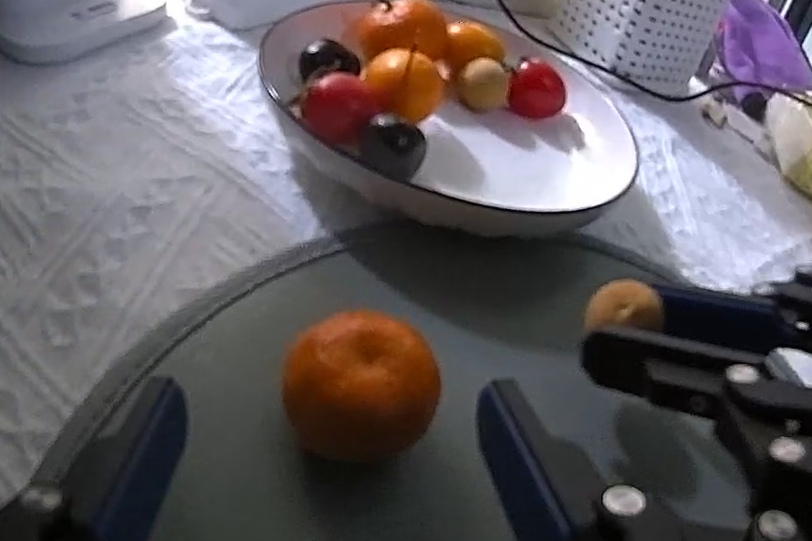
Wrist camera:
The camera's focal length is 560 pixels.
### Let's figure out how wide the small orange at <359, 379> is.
about 4cm

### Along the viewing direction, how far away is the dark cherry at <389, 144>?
about 20cm

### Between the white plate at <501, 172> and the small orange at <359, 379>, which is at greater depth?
the white plate

